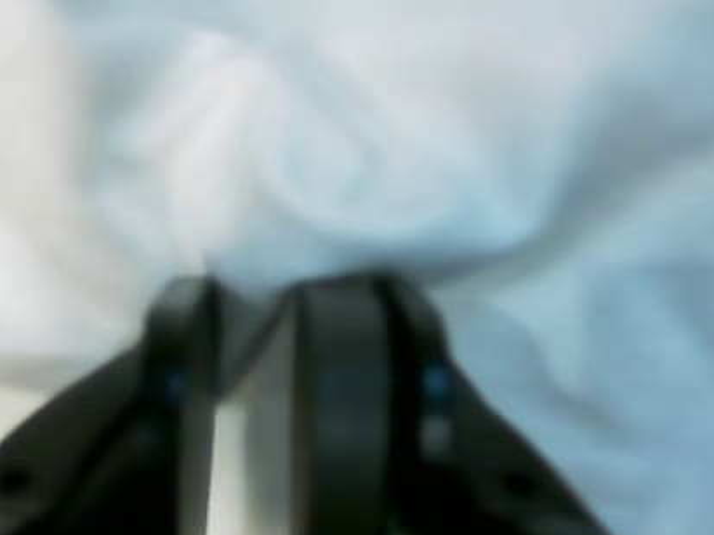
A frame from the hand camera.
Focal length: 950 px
Q1. Is pixel x=504, y=346 set back farther from the camera than pixel x=132, y=400? Write 1 for yes and 0 for no.
A1. 1

Q2. Roughly how far is pixel x=132, y=400 from pixel x=661, y=311 in the actual scene?
A2. Estimated: 3in.

Q3. how far away is pixel x=285, y=256 from the camera in this shot
A3. About 5in.

Q4. Give me the range from the camera to pixel x=341, y=256.
A4. 5in.

Q5. Depth to pixel x=664, y=42, please.
A5. Depth: 5in.

Q6. Would pixel x=692, y=205 be more than 2.3in from the camera in this shot? Write 1 for yes and 0 for no.
A6. 1

